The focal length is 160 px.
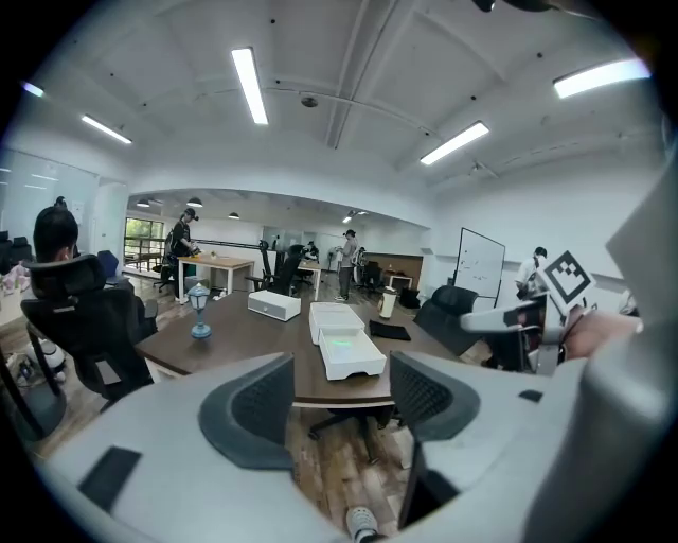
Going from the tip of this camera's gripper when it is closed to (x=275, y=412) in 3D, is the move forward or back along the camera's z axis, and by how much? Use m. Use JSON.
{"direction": "back", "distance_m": 0.048}

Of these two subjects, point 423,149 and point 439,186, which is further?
point 439,186

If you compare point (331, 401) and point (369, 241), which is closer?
point (331, 401)

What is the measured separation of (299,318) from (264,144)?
3.795 m

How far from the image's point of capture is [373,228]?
5.207 m

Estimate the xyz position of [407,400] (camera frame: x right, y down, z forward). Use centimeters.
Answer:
(3.5, 6.7, 6.6)

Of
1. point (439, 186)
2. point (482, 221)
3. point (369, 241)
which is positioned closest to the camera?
point (482, 221)

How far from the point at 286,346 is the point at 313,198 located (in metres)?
3.089

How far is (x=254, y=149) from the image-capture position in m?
2.655

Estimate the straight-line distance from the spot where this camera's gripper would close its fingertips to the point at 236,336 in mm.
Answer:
599

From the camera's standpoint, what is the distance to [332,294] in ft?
13.567

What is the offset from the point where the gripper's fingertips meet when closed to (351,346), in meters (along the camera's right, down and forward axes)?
(0.032, 0.213, 0.433)

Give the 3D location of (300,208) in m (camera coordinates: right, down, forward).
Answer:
(-1.251, -2.014, 4.730)

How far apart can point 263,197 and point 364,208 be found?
10.782 ft

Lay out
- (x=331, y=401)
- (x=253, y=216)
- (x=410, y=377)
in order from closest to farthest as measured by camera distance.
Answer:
(x=410, y=377) < (x=331, y=401) < (x=253, y=216)

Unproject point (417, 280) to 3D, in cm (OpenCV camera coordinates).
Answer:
(209.8, 22.0, 404.7)

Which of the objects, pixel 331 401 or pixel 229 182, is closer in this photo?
pixel 331 401

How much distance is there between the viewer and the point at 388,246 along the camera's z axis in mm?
5058

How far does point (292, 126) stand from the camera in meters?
2.585

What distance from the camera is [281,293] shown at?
188.1 cm

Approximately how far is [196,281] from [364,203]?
3.745 m

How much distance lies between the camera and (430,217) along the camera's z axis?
352.6 centimetres

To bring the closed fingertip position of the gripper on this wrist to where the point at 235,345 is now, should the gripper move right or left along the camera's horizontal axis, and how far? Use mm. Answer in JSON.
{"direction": "left", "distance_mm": 369}

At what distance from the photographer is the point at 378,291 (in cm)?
467.8

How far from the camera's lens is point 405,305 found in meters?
3.796

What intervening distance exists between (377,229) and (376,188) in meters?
2.008

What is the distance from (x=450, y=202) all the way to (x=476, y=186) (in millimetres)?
715
